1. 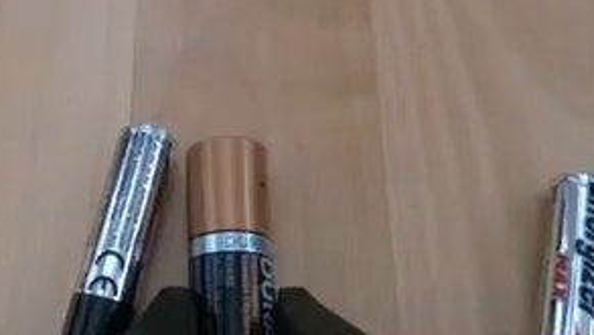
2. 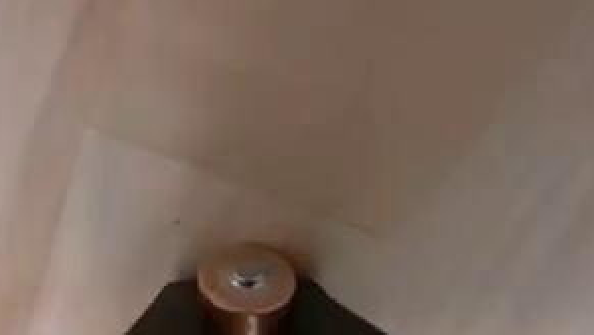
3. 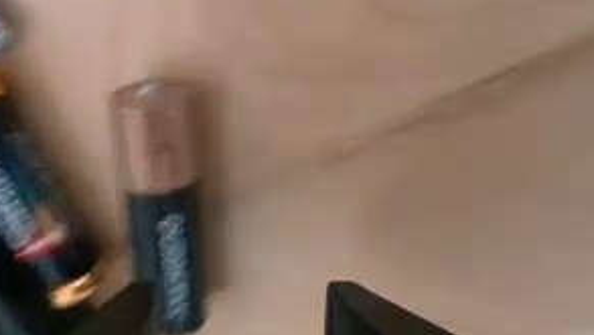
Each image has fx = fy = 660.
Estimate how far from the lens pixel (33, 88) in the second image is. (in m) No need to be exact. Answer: Around 0.08 meters.
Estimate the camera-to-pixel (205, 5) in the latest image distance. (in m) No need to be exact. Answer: I'd say 0.11 meters.
